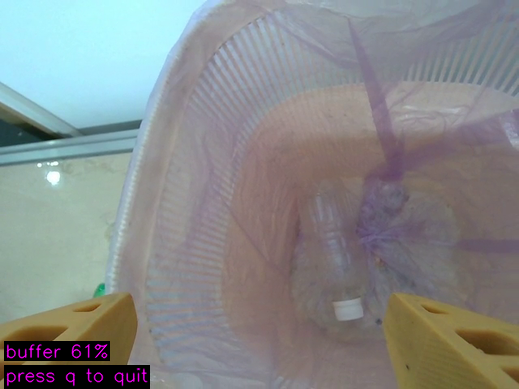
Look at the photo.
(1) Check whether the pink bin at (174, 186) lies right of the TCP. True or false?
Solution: false
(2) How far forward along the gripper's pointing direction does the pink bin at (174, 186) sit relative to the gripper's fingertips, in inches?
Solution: 3.8 inches
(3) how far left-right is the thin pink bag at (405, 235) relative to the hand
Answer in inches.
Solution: right by 7.0 inches
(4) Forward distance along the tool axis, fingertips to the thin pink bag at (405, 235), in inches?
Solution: 10.1 inches
